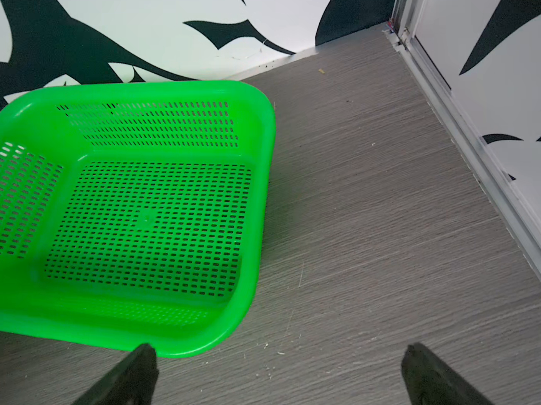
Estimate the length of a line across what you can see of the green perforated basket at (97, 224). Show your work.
Actual size ≈ 28.6 cm
Edge pixels: (82, 343), (113, 84)
Size in pixels = sqrt((113 - 82)^2 + (343 - 84)^2) = 261 px
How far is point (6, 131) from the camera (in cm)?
34.0
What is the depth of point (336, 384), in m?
0.267
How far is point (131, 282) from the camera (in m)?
0.341
